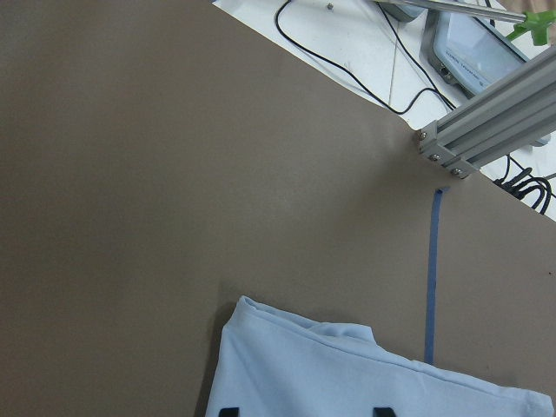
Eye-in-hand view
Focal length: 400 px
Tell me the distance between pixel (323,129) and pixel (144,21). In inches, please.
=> approx. 6.8 in
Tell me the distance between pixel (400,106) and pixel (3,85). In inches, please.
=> approx. 20.6 in
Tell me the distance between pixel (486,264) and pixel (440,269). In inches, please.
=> approx. 2.8 in
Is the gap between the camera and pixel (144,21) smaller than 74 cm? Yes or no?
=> yes
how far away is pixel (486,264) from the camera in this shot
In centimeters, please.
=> approx. 41.5 cm
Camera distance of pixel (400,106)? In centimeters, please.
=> approx. 62.1 cm
